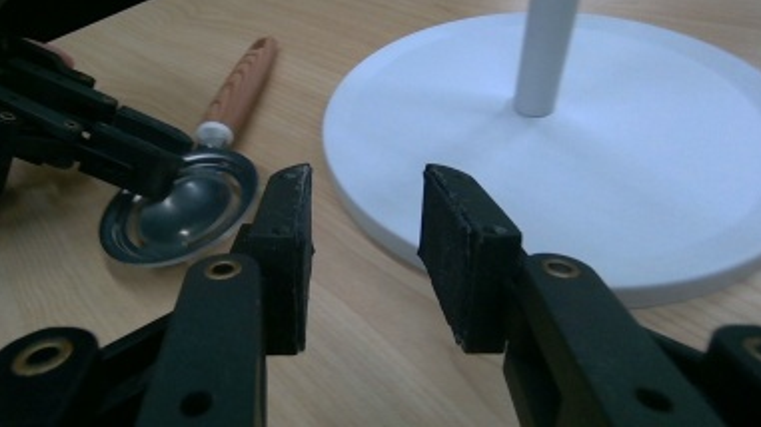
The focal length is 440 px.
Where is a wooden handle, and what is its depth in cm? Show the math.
Location: (230, 108)
Edge pixels: (231, 76), (260, 90)
Apparent size = sqrt((260 - 231)^2 + (90 - 76)^2) = 32 px
True size ≈ 1.9 cm
Depth = focal length * true size / apparent size = 440 * 1.9 / 32 = 26.1 cm
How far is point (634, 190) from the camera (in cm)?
16.6
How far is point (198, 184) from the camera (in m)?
0.20
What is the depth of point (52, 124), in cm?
17.2
